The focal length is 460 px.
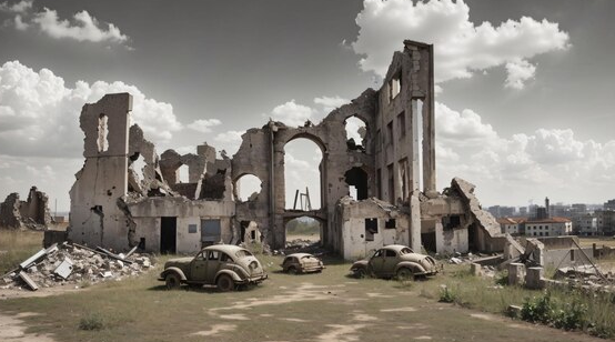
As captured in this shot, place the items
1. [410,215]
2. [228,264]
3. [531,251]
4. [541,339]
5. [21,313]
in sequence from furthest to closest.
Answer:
1. [410,215]
2. [531,251]
3. [228,264]
4. [21,313]
5. [541,339]

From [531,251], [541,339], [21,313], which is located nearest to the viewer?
[541,339]

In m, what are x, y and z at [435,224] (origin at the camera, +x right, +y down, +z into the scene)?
(6.89, 2.89, 24.70)

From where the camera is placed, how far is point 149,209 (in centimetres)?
2592

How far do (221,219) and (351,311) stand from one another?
17.0 m

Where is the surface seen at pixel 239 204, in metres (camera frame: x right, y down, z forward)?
(-4.32, 2.15, 29.34)

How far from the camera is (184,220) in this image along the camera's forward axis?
1030 inches

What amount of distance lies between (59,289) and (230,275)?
608 cm

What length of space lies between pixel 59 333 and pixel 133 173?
19679 mm

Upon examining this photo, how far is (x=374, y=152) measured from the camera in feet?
107

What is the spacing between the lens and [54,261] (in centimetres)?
1806

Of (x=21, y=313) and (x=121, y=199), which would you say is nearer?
(x=21, y=313)

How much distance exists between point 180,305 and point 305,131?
20.7 meters

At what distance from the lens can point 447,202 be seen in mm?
24873

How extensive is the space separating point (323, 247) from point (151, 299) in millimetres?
19740

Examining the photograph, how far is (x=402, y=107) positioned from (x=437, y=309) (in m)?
17.4

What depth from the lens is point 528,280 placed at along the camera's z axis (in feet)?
43.6

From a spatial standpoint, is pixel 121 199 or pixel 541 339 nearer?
pixel 541 339

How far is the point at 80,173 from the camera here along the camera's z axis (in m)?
27.1

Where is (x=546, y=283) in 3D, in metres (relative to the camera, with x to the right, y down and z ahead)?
(6.59, 3.10, 12.59)

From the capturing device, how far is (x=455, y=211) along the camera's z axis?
24.9m

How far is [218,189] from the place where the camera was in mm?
35934

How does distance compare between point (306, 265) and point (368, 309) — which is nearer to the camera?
point (368, 309)
